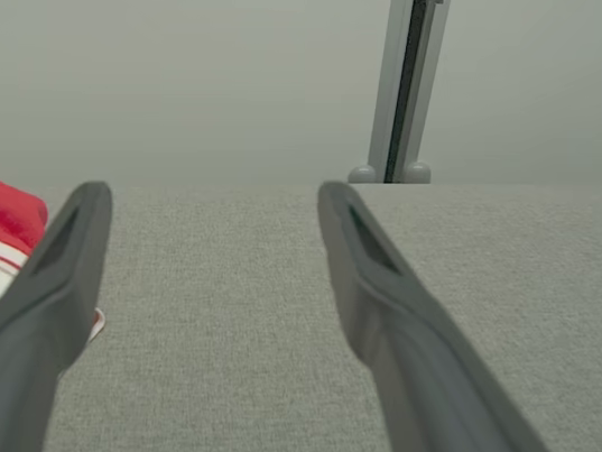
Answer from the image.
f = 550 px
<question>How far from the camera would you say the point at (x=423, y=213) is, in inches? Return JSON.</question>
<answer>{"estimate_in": 17.4}</answer>
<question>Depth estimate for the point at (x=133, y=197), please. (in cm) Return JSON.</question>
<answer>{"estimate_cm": 43.0}</answer>
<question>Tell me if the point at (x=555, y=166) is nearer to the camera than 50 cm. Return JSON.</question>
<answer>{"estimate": false}</answer>
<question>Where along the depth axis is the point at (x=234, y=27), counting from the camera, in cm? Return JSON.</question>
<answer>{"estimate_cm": 66.4}</answer>
